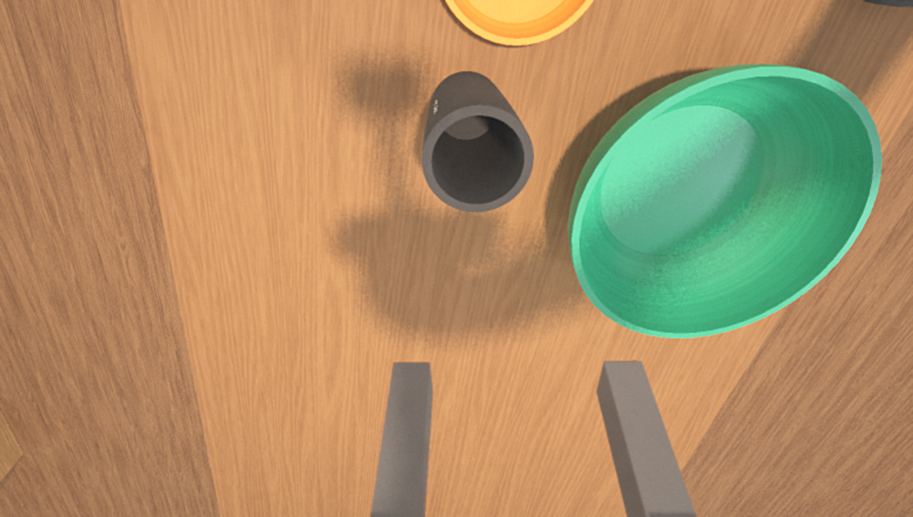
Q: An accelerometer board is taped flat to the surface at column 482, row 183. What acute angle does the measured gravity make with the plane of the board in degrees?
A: 1 degree
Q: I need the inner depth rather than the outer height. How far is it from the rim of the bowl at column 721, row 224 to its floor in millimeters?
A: 60 mm
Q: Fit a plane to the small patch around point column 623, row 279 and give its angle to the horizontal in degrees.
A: 55 degrees
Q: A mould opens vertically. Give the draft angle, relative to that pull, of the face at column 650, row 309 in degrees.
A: 18 degrees
